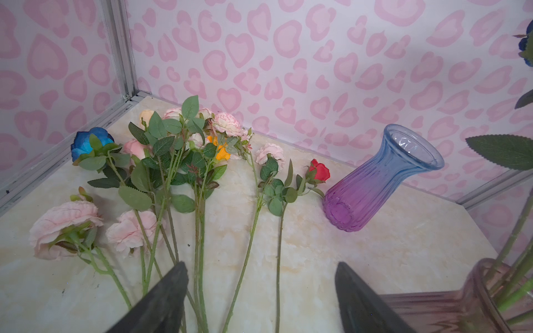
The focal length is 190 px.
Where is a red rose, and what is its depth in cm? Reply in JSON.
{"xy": [322, 171], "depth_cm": 47.9}
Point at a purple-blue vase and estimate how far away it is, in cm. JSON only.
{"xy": [406, 156], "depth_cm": 28.6}
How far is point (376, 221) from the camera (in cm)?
48.5
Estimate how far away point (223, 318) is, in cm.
27.0
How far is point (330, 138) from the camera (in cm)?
59.7
